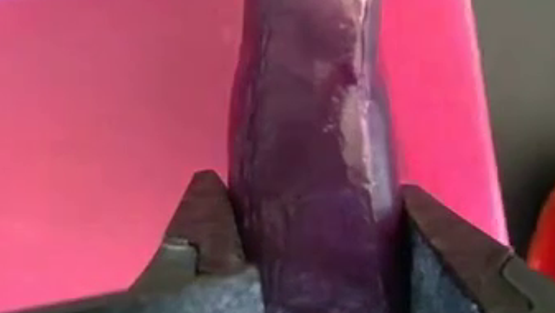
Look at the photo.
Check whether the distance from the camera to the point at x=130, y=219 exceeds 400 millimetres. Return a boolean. false
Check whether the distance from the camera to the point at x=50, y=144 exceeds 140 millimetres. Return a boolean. true
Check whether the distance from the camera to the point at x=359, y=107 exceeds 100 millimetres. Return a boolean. false
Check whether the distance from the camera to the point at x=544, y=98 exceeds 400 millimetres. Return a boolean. false
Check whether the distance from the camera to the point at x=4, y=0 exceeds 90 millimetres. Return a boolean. true
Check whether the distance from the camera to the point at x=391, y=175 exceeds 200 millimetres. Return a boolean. false
